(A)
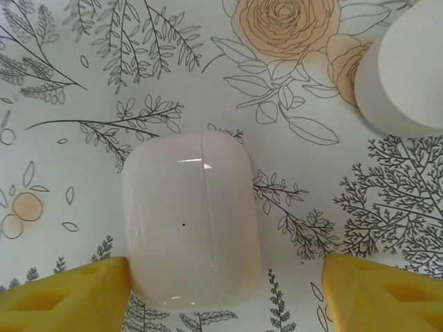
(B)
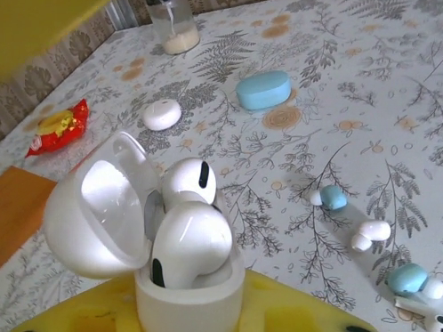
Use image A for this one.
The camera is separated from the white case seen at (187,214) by nine centimetres.
